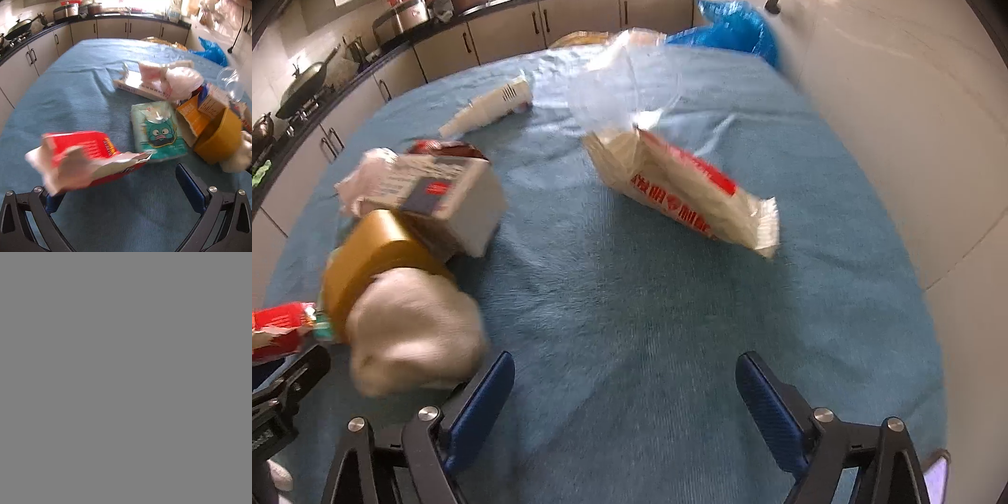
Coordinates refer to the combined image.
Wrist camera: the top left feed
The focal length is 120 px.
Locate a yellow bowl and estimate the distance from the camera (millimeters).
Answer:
(221, 139), 94 millimeters

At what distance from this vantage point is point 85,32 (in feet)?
3.48

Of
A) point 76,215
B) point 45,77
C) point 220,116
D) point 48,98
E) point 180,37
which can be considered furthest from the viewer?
point 180,37

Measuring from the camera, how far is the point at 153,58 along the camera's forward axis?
286 millimetres

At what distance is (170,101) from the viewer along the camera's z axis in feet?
0.53

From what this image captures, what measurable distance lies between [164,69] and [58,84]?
200 mm

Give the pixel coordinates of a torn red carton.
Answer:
[87, 161]

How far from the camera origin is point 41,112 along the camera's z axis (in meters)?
0.16

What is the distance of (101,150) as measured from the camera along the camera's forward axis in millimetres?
113

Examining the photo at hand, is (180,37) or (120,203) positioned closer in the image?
(120,203)

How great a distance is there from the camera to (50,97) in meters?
0.18

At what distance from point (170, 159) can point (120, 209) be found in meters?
0.08

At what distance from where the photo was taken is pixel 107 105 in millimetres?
176

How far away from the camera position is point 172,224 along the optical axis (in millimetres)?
89

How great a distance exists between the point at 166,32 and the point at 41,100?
1457mm

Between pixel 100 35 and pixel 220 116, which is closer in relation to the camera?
pixel 220 116

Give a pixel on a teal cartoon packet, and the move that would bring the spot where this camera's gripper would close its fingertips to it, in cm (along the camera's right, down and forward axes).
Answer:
[157,129], offset (3.6, -3.4, 0.3)

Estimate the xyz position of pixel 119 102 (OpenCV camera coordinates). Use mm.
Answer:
(-10, -36, 181)

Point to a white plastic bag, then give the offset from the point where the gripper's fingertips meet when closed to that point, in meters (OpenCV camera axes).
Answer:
[182,81], offset (0.076, -0.098, 0.009)

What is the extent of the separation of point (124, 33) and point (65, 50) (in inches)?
28.66

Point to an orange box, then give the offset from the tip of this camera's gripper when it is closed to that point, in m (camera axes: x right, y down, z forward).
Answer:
(192, 116), offset (0.089, -0.051, 0.012)

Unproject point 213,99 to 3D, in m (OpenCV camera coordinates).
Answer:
(0.113, -0.036, 0.122)

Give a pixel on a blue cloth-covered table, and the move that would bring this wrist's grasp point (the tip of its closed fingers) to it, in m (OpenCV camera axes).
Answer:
[72, 104], offset (-0.085, -0.072, 0.044)
